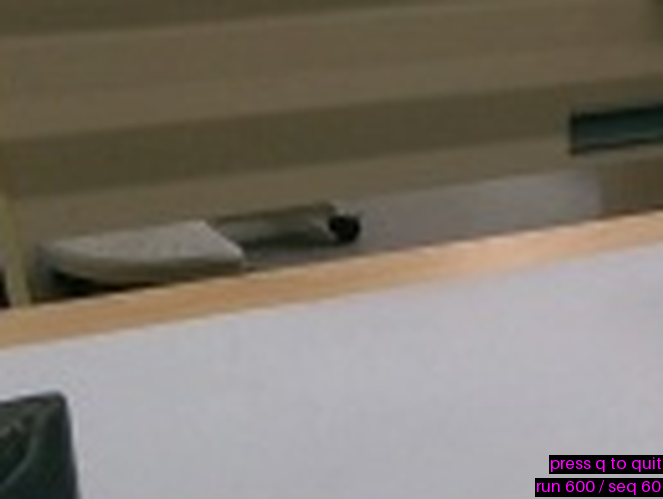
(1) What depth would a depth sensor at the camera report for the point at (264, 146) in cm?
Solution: 154.3
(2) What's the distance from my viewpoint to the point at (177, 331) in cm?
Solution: 45.3
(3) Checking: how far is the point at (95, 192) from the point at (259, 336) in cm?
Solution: 110.5
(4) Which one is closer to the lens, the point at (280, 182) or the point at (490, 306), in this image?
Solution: point at (490, 306)
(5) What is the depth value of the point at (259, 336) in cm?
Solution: 44.4
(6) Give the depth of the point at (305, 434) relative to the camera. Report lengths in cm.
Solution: 36.6
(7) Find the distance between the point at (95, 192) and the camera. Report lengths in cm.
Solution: 151.1
